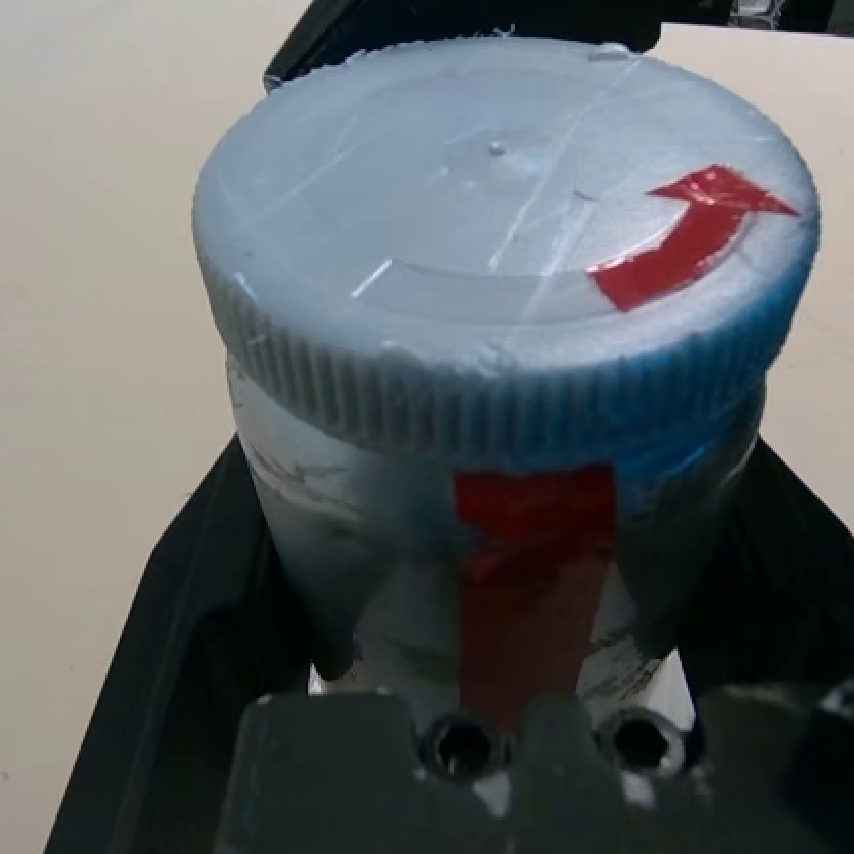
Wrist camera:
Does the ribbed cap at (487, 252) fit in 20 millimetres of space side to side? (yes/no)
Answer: no
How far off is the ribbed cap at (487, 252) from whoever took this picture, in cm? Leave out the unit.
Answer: 6.8
